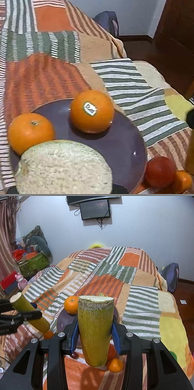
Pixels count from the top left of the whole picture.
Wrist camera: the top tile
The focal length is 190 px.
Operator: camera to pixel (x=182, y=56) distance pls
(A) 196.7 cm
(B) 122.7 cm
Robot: A
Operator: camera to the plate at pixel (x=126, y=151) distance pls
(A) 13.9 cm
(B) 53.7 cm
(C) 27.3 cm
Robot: C
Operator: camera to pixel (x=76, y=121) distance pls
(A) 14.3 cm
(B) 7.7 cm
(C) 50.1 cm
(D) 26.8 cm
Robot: D
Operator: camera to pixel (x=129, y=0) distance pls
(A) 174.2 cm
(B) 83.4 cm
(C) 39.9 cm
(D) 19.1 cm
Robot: A
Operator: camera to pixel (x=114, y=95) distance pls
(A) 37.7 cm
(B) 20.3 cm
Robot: A
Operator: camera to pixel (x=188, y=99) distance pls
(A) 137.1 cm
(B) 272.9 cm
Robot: A
